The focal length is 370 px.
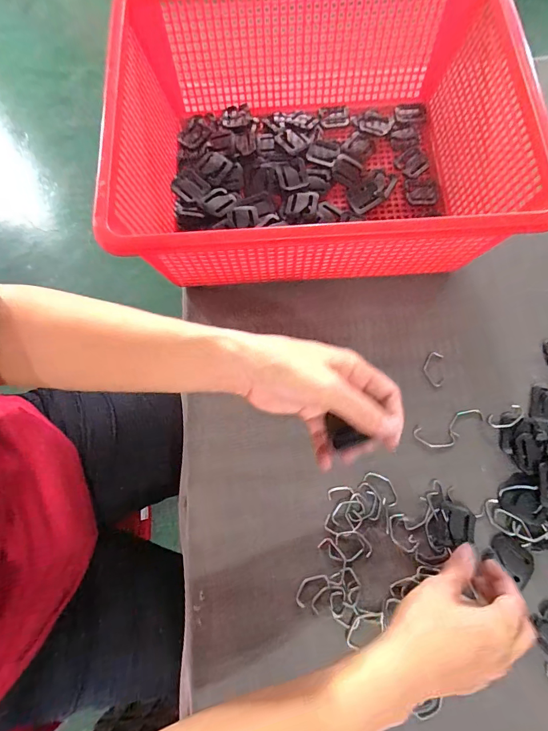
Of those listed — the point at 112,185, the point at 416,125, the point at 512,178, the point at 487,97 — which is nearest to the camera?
the point at 112,185

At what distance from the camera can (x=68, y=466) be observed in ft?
1.29

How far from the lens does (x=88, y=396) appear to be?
46.7 cm

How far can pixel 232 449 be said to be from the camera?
37.0 cm

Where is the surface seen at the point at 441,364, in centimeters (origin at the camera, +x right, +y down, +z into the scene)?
(17.3, 0.0, 38.6)

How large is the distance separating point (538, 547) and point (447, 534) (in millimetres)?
83

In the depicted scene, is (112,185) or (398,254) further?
(398,254)

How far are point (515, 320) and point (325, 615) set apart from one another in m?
0.35

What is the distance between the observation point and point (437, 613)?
255 mm

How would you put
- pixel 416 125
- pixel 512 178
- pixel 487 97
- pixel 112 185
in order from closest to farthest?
pixel 112 185 < pixel 512 178 < pixel 487 97 < pixel 416 125

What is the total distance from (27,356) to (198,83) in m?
0.39

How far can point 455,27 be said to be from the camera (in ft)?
1.36

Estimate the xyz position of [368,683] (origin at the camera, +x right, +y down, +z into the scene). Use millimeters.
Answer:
(60, 202, 234)

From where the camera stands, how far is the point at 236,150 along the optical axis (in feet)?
1.46

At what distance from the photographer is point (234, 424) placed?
373mm

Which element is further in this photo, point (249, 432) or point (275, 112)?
point (275, 112)

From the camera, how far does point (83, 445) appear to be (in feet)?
1.51

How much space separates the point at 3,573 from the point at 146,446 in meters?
0.21

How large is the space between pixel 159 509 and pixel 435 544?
2.458 feet

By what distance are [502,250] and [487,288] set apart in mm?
46

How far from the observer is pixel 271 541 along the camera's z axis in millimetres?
341

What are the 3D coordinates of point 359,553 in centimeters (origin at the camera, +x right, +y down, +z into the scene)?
(7.8, 17.2, 33.8)

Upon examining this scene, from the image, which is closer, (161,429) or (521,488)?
(521,488)
